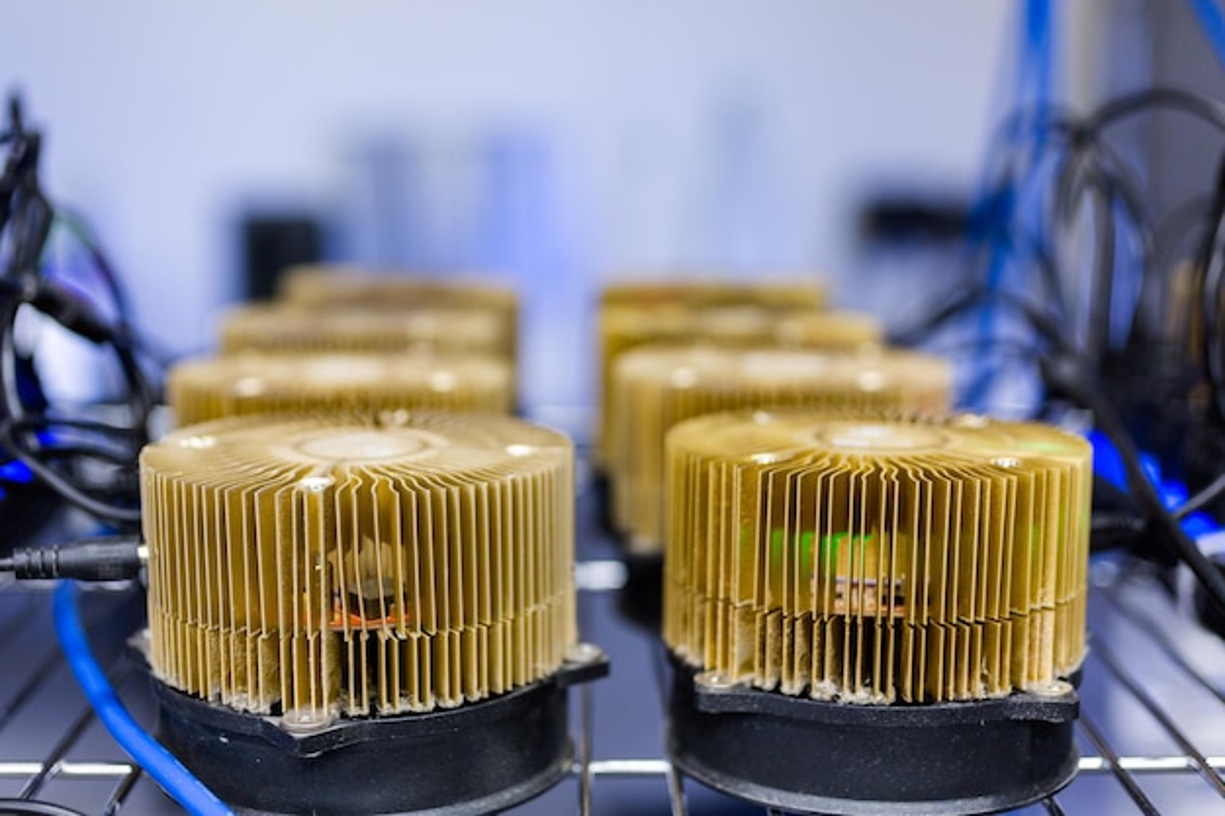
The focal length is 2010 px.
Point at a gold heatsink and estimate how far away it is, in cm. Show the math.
Location: (357, 560)
Endpoints: (149, 568), (572, 552)
Size in pixels = sqrt((572 - 149)^2 + (568 - 552)^2) = 423 px
Real size: about 9.4 cm
Depth = focal length * real size / size in pixels = 2010 * 9.4 / 423 = 44.7 cm
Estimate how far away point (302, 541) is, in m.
0.44
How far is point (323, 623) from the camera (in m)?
0.44
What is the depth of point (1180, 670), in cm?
54.1
